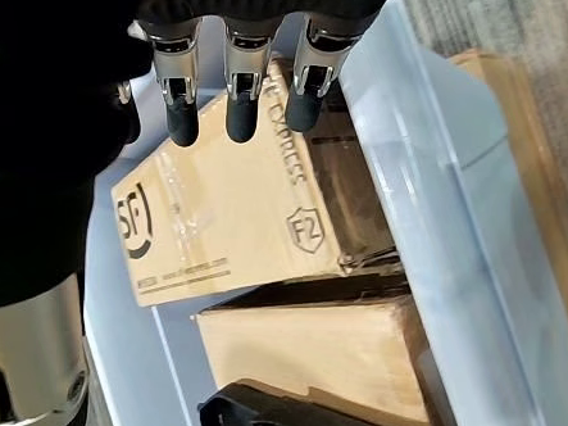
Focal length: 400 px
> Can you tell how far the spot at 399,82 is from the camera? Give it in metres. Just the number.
0.164
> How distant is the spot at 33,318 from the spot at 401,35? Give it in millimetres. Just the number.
159
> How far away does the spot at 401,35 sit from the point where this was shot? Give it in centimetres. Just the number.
16.5
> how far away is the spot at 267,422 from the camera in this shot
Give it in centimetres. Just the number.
33.3
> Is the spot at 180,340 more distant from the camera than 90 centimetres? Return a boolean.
false
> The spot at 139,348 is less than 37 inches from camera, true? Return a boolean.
true
